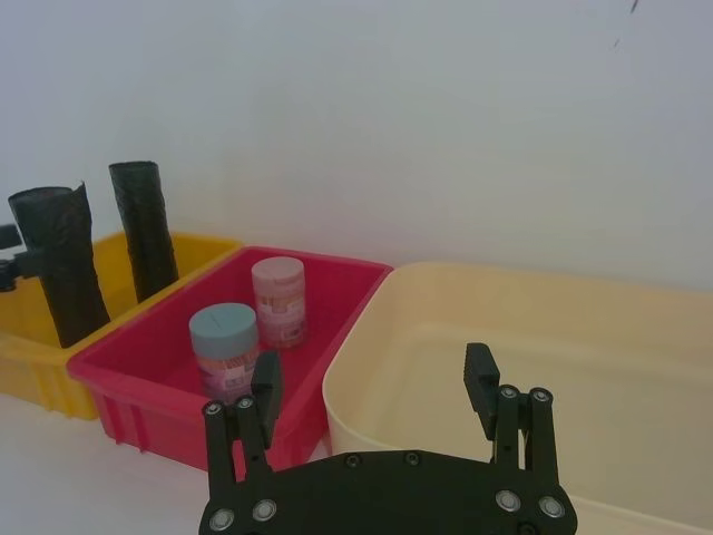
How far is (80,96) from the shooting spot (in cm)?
56.5

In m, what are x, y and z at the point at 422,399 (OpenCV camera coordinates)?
(0.054, 0.111, 0.368)

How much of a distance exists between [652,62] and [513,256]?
0.671 feet

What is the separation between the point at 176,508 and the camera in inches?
10.98

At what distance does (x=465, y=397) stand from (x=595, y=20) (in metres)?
0.330

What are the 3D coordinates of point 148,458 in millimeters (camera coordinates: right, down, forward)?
(-150, 137, 311)

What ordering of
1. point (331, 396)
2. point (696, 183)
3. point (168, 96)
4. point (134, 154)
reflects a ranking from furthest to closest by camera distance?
point (134, 154), point (168, 96), point (696, 183), point (331, 396)

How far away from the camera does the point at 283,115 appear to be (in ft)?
1.591

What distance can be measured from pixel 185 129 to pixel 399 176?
0.273 meters

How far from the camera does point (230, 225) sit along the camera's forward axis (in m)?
0.566

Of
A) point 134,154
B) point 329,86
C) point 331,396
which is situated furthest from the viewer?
point 134,154

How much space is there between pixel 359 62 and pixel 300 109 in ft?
0.271

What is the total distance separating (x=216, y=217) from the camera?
0.569 metres

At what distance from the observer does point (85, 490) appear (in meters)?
0.289

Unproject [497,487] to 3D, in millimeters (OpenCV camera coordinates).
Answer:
(34, 53, 105)

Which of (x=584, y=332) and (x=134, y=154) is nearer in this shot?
(x=584, y=332)

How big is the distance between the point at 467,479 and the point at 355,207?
412mm

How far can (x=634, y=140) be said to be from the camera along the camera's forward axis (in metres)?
0.383

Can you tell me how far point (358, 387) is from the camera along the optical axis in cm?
33.9

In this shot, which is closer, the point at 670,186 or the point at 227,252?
the point at 670,186

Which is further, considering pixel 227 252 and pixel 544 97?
pixel 227 252

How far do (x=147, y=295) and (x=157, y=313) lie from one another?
0.115 m

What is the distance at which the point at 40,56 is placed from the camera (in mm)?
560
